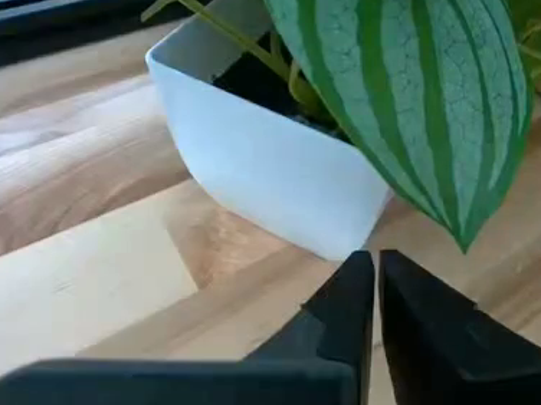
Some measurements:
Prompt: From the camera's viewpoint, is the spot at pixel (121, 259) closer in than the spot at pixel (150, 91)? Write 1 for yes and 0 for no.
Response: 1

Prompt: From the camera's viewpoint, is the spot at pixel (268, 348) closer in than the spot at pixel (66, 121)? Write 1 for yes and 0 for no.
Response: 1

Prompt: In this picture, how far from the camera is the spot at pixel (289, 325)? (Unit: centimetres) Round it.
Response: 7 centimetres.

